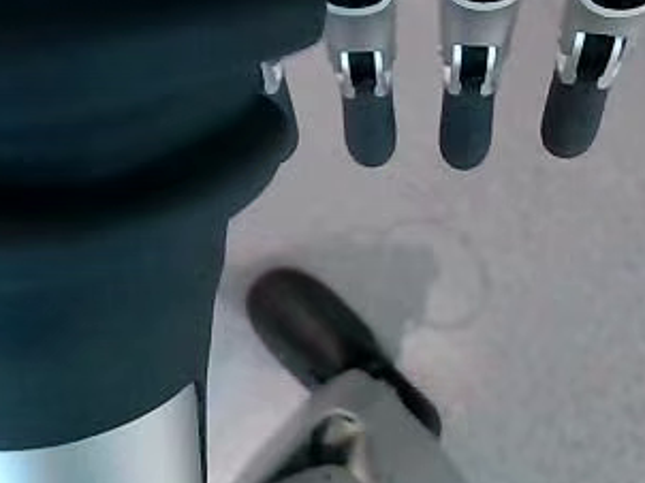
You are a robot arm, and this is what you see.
Depth to the surface at (558, 189), please. In centimetres, please. No need to be exact.
57 centimeters
what is distance of the surface at (171, 137) to the camera
In centimetres, please. No need to be exact.
7 centimeters
what is distance between the surface at (77, 464) and the surface at (558, 189)
In centimetres, please. No need to be exact.
54 centimeters
Depth reading at the surface at (206, 60), in centimetres? No need to be exact.
7 centimeters
Could you tell me how far apart the surface at (148, 180) and the surface at (86, 419) really are, in centimetres? No need to be exact.
3 centimeters
Camera distance of the surface at (626, 441), in centimetres? No need to be exact.
53 centimeters
Say the depth of the surface at (86, 419). In centimetres, please. No need to be exact.
9 centimeters
The surface at (77, 464) is how far from the camera, in centimetres? No need to be exact.
9 centimeters
